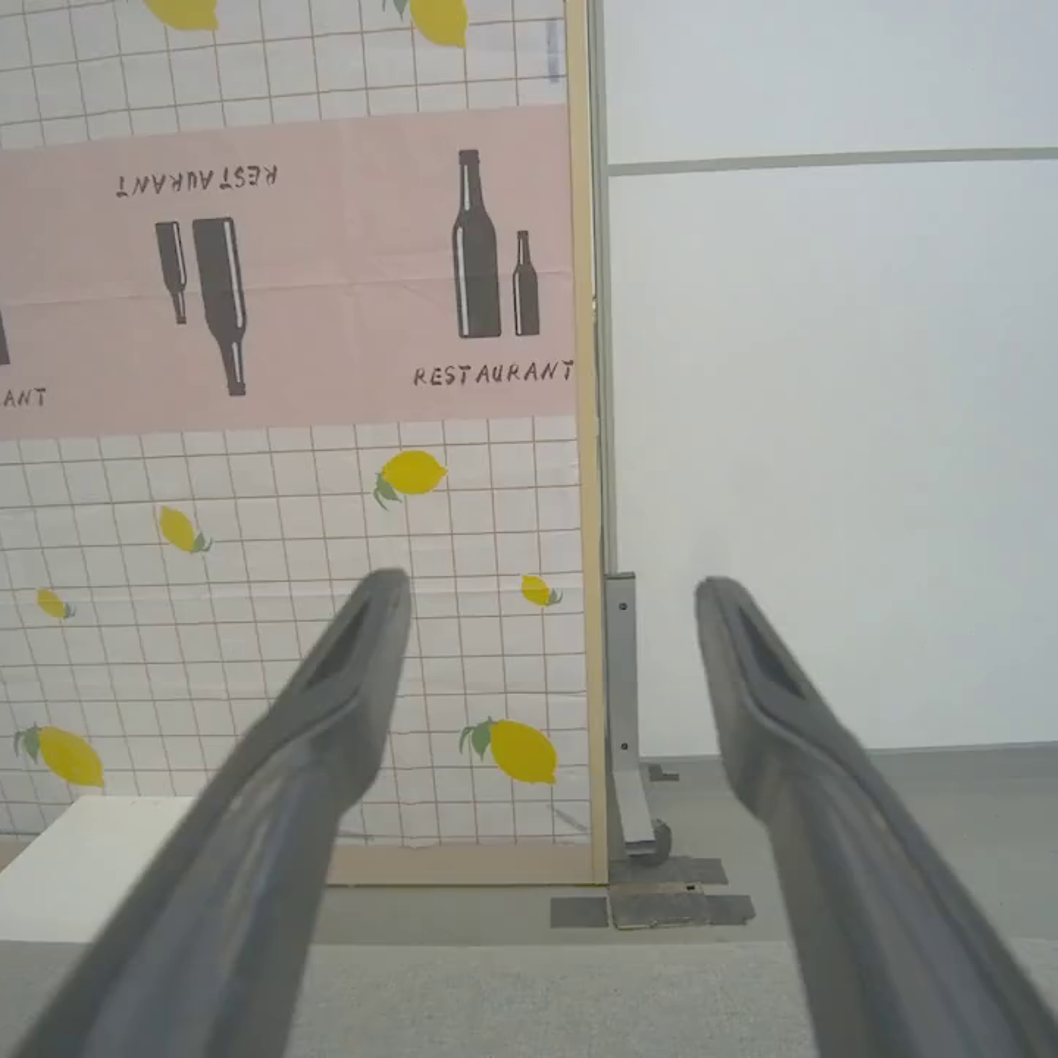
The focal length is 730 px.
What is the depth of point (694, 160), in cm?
88.6
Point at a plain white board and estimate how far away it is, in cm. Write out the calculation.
Position in the image: (1033, 398)
Edges: (1034, 162), (1054, 739)
Apparent span = √((1054 - 1034)² + (739 - 162)²) = 577 px
Physical span ≈ 79.1 cm
Distance from the camera = focal length × physical span / apparent span = 730 × 79.1 / 577 = 100.1 cm
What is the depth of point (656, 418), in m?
0.964
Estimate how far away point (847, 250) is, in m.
0.903
